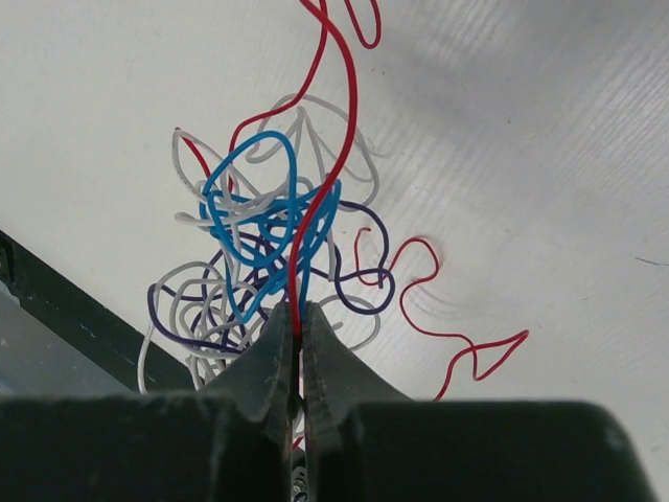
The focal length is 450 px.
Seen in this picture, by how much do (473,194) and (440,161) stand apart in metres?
0.02

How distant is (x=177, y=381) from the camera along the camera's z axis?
489mm

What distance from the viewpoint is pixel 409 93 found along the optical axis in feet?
0.76

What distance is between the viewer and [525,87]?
0.689 ft

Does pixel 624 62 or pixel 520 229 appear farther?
pixel 520 229

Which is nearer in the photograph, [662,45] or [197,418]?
[197,418]

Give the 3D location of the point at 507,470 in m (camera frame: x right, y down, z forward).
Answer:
(0.011, 0.015, 0.031)

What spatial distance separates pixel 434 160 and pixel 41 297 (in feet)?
1.67

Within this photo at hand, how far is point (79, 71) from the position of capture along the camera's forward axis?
0.31 meters

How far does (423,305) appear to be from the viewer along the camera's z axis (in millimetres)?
297

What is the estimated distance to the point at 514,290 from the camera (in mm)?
265

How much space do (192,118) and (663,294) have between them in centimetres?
28.5

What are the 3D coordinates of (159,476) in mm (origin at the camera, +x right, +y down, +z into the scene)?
(-12, 15, 29)

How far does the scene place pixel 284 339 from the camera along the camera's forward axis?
0.11 m

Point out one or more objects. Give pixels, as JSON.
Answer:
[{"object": "red wire", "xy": [352, 105]}, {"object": "tangled cables", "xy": [261, 224]}]

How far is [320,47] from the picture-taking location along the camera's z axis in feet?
0.78

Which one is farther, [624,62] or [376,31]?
[376,31]

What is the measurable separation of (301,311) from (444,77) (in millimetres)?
149
